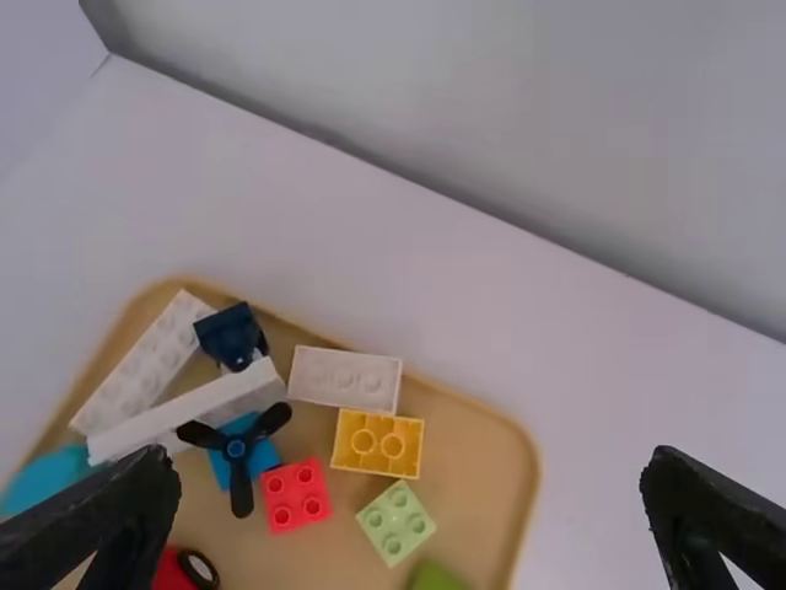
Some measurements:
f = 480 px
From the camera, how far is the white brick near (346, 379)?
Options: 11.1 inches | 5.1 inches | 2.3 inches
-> 11.1 inches
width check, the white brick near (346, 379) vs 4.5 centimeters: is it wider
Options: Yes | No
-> No
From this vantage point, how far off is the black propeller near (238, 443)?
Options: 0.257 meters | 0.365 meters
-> 0.257 meters
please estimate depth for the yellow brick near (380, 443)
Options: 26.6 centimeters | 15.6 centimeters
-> 26.6 centimeters
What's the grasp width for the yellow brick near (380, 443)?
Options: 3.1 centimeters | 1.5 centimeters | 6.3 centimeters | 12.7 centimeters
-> 3.1 centimeters
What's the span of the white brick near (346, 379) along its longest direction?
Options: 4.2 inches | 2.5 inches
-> 2.5 inches
